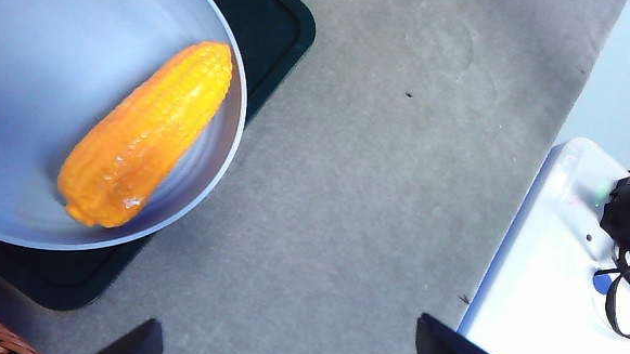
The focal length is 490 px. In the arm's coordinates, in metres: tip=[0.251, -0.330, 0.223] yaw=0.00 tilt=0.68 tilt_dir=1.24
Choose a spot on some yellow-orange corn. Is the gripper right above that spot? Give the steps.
Yellow-orange corn: pixel (113, 170)
Where the gripper would land: (213, 343)
Error right in the image: about -0.064 m
Error up in the image: about 0.091 m
Image right, in the arm's axes = (cos(yaw), sin(yaw)) = (cos(0.00), sin(0.00)) = (1.000, 0.000)
Image up, in the arm's axes = (-sin(yaw), cos(yaw)) = (0.000, 1.000)
Move = error right * image right + error up * image up = -0.064 * (1.000, 0.000) + 0.091 * (0.000, 1.000) = (-0.064, 0.091) m
New position = tip + move = (0.251, -0.330) + (-0.064, 0.091) = (0.187, -0.239) m
Length of the move = sqrt((-0.064)^2 + 0.091^2) = 0.111 m
Lined up (within 0.02 m)? 0.111 >= 0.02, so no
